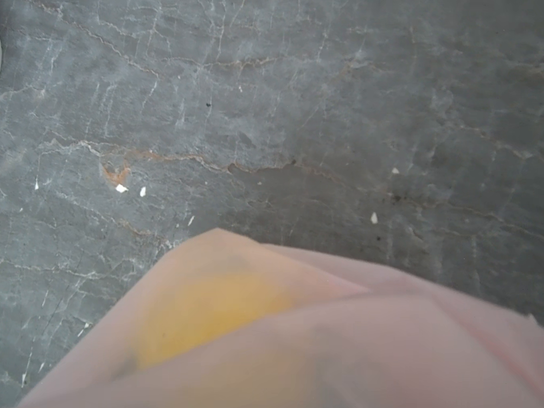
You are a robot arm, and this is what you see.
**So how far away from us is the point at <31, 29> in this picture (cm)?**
16.8 centimeters, roughly.

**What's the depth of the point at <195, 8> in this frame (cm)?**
Its depth is about 16.3 centimeters.

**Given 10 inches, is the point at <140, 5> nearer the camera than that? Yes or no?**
yes

